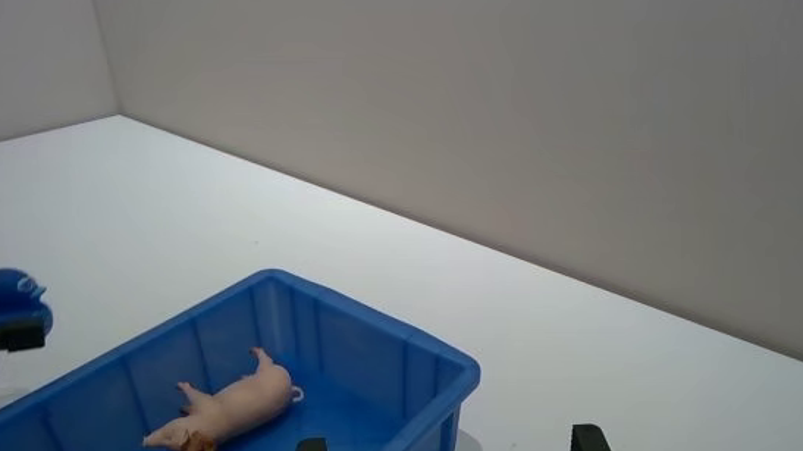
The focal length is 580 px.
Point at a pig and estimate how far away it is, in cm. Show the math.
Location: (254, 398)
Opposite edges: (144, 439), (287, 372)
Size in pixels = √((287 - 144)² + (439 - 372)²) = 158 px
True size ≈ 9.1 cm
Depth = focal length × true size / size in pixels = 580 × 9.1 / 158 = 33.4 cm
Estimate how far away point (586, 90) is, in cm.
46.8
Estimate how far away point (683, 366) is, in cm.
44.6
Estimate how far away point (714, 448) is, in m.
0.380
